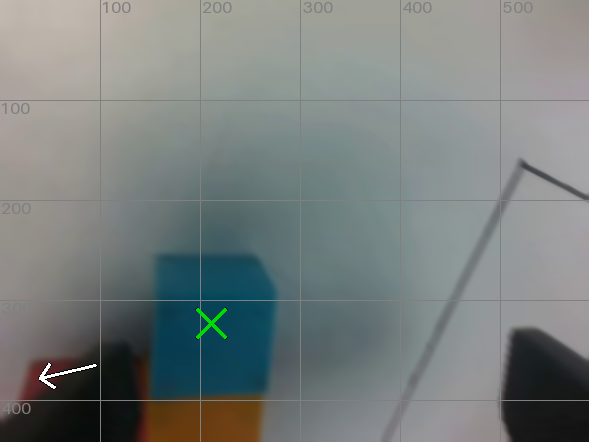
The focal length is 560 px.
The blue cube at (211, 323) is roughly 36 mm across.
